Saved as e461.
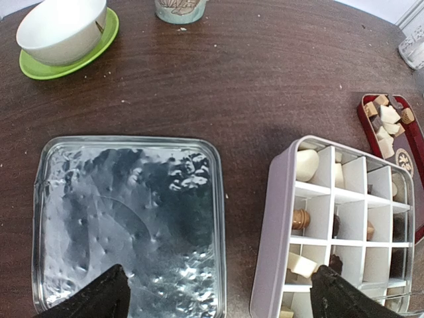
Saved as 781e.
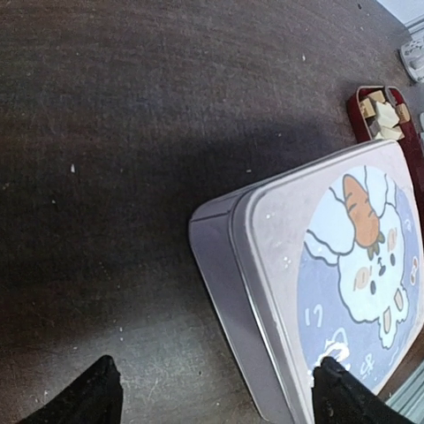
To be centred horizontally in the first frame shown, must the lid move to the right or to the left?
right
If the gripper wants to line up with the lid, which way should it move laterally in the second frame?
right
